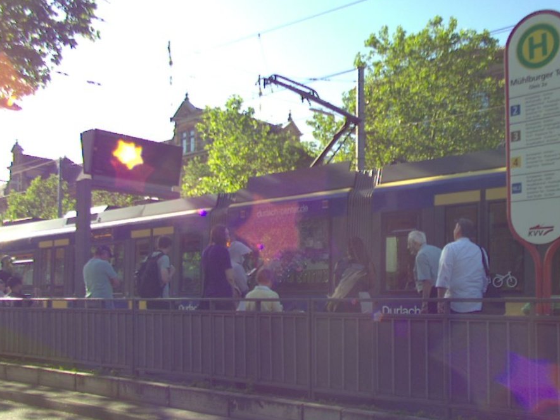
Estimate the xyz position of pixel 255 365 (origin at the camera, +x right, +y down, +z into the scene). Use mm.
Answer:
(-239, 1519, 6263)

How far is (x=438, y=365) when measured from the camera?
4.92 m

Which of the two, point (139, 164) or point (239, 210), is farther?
point (239, 210)

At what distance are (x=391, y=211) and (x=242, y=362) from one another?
423cm

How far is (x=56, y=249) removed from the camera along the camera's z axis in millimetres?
16596

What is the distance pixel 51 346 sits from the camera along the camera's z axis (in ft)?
29.6

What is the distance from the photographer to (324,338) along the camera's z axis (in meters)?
5.70

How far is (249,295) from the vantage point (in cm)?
671

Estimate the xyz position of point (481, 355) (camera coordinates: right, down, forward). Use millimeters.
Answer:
(1551, 1081, 4685)

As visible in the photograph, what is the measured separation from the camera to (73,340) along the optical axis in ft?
28.3

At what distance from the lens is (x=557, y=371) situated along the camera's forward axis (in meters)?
4.26

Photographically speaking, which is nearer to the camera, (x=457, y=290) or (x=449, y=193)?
(x=457, y=290)

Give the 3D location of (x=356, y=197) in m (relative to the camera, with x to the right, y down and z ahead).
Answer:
(1.27, -0.18, 10.31)

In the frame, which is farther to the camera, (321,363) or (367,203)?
(367,203)

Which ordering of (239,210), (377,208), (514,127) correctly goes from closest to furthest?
(514,127) < (377,208) < (239,210)

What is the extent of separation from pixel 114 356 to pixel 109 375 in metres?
0.38

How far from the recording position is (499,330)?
4585mm

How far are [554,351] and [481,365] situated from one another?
552 millimetres

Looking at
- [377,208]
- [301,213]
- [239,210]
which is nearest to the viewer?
[377,208]

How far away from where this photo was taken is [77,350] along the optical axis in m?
8.54

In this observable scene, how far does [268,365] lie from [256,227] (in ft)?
18.7

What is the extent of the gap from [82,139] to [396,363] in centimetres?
656

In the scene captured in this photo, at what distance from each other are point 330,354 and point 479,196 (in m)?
4.21
